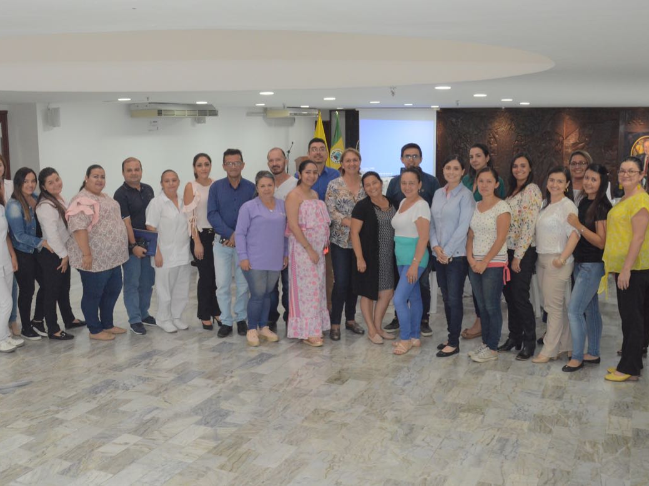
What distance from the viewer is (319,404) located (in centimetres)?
451

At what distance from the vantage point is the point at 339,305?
5.89 metres

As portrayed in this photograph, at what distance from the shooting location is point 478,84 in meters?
7.85

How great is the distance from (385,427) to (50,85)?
5.71 meters

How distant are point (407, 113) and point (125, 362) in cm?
1187

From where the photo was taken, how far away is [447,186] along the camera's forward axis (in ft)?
17.5

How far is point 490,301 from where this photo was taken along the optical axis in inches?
205

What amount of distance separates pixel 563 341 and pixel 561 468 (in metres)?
1.82

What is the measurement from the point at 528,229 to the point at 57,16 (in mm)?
3420

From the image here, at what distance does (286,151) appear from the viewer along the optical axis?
15419mm

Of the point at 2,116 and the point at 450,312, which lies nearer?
the point at 450,312

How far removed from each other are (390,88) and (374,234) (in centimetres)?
354

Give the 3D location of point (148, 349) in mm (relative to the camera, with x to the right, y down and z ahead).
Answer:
(-1425, 859, 5686)

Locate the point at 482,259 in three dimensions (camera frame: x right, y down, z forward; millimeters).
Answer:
(1154, 123, 5141)

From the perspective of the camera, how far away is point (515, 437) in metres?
4.01

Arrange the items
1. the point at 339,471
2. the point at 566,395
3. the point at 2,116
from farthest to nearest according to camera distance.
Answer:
1. the point at 2,116
2. the point at 566,395
3. the point at 339,471

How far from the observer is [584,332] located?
5090 mm

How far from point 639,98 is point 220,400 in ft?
27.9

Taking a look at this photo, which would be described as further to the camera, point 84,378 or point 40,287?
point 40,287

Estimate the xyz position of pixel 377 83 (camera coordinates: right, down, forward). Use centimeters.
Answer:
(62, -187, 828)

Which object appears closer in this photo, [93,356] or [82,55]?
[93,356]

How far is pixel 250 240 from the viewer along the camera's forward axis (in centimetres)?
554

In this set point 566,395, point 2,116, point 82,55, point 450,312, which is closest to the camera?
point 566,395
